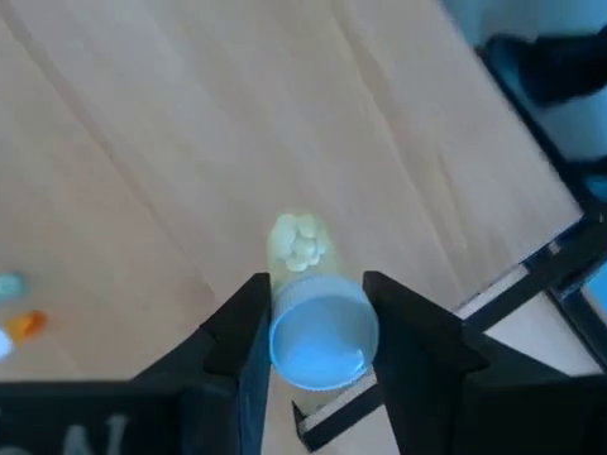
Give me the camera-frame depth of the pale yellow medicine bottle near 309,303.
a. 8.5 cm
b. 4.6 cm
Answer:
a.
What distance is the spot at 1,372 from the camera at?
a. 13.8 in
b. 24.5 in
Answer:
a.
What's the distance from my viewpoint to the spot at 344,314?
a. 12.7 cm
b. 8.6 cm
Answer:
b.
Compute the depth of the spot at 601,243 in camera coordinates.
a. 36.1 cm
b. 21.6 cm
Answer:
b.
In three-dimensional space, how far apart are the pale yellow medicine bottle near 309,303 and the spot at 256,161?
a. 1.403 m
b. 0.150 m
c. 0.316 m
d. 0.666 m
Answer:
b.
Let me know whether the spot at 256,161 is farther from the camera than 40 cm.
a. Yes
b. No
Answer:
b.
